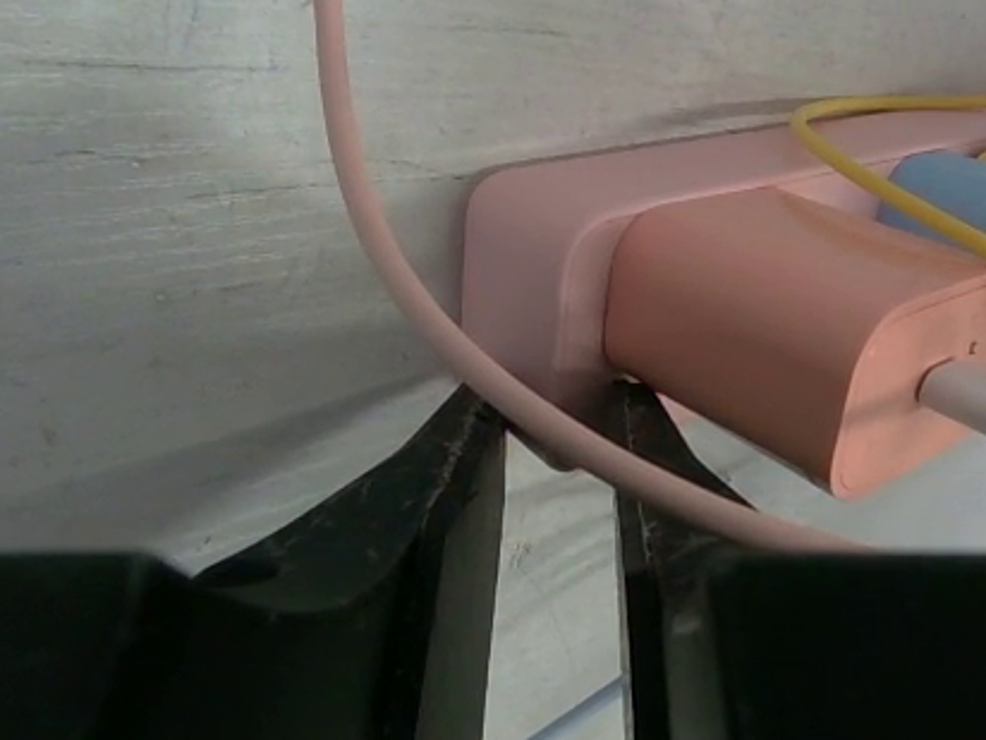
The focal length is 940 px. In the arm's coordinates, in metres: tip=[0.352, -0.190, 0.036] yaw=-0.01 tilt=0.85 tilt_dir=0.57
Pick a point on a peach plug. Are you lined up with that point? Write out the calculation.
Peach plug: at (805, 348)
Going straight down, the gripper lands at: (561, 402)
Offset right in the image ≈ 0.006 m
Offset up in the image ≈ 0.024 m
Image right, in the arm's axes = (cos(yaw), sin(yaw)) = (cos(-0.01), sin(-0.01)) = (1.000, -0.010)
Image up, in the arm's axes = (-sin(yaw), cos(yaw)) = (0.010, 1.000)
Move = offset right * image right + offset up * image up = 0.006 * (1.000, -0.010) + 0.024 * (0.010, 1.000) = (0.006, 0.024) m
Target = tip + move = (0.352, -0.190) + (0.006, 0.024) = (0.358, -0.166) m
Distance to move = sqrt(0.006^2 + 0.024^2) = 0.025 m
Lined up (within 0.02 m)? 0.025 >= 0.02, so no
